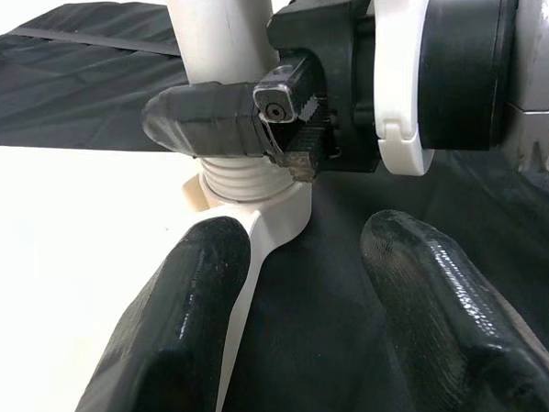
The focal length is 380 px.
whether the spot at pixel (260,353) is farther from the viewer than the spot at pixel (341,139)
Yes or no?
yes

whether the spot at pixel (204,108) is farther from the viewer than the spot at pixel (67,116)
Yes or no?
no

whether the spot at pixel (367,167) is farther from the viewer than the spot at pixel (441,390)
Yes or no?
yes

